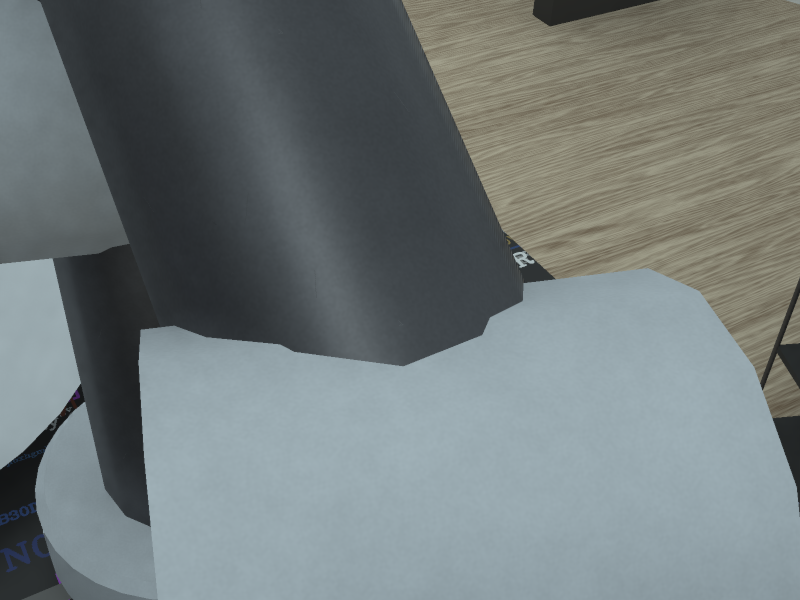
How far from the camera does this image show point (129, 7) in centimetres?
18.7

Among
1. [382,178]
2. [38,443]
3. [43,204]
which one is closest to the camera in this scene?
[382,178]

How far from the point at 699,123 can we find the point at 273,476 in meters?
2.449

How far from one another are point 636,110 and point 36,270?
215.3 cm

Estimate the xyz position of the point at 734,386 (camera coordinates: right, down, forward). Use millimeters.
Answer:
(56, 14, 171)

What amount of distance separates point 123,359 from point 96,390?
0.026 m

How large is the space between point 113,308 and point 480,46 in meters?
2.517

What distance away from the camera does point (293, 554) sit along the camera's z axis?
0.492 ft

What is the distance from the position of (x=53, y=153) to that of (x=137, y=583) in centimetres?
17.1

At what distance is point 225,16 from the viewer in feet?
0.597

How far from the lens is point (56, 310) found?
0.493 metres

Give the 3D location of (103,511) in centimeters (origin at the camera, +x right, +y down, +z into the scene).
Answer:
(-11.0, 7.8, 37.9)

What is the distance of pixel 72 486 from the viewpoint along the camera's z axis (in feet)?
1.269

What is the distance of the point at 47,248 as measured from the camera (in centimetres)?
28.0

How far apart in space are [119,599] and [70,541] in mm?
28

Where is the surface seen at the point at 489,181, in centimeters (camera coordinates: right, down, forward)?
(19.4, -25.7, 221.8)

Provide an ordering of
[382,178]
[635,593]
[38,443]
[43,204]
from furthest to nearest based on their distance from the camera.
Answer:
[38,443] → [43,204] → [382,178] → [635,593]

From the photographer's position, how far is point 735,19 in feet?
9.531

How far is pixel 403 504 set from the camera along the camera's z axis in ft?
0.509

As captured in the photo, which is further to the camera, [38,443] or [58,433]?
[38,443]

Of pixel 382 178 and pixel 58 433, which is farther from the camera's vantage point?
pixel 58 433

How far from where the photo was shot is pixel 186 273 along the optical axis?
18.2 centimetres

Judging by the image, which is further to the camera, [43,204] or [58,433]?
[58,433]
